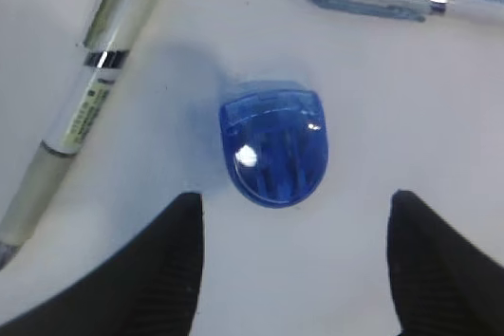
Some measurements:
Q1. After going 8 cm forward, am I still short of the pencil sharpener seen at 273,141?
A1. no

